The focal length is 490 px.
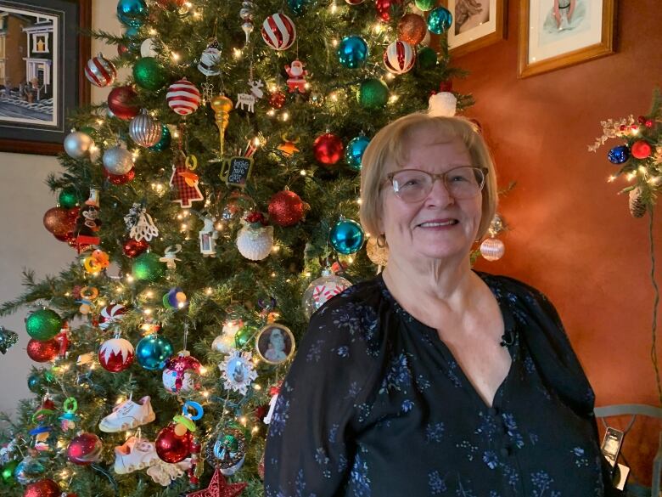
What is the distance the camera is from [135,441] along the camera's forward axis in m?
1.34

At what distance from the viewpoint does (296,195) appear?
1292mm

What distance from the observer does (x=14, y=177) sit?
2.11 metres

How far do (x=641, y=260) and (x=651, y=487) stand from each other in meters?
0.69

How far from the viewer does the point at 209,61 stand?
1312 mm

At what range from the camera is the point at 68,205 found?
61.2 inches

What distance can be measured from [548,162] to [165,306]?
58.1 inches

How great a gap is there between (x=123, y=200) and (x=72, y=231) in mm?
207

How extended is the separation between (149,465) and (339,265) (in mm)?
766

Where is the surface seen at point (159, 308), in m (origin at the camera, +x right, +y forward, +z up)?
(-0.50, 1.42, -0.18)

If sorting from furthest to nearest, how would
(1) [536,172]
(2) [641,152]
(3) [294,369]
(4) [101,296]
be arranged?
(1) [536,172] > (4) [101,296] > (2) [641,152] > (3) [294,369]

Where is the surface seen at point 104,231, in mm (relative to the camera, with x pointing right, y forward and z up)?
(-724, 1563, 54)

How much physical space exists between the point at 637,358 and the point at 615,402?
0.18 metres

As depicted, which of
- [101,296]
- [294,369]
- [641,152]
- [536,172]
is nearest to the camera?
[294,369]

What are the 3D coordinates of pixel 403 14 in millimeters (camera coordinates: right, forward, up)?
(218, 1467, 701)

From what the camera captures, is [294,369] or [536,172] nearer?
[294,369]

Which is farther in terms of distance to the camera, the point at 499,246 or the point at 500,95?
the point at 500,95

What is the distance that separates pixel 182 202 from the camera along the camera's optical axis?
1.37 metres

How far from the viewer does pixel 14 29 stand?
2.07 metres

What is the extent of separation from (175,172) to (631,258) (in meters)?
1.46

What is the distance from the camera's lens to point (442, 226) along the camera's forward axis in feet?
2.99

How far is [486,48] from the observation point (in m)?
2.14
